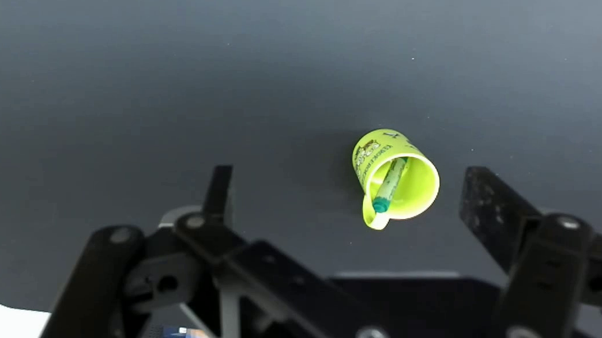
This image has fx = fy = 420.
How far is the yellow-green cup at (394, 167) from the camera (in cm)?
54.5
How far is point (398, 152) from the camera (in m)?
0.495
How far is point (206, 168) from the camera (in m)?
0.594
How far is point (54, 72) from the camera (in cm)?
54.9
